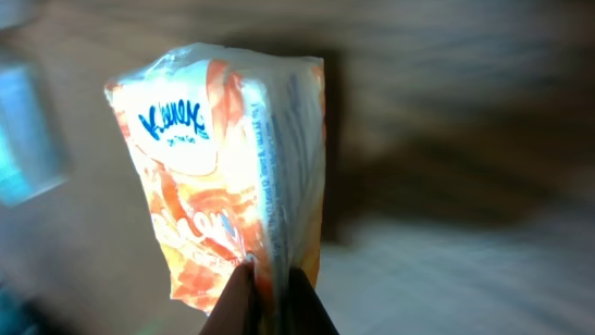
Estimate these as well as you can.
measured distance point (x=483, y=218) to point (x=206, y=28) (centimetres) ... 9
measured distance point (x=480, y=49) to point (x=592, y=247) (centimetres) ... 5
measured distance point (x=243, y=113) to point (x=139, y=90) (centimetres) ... 4
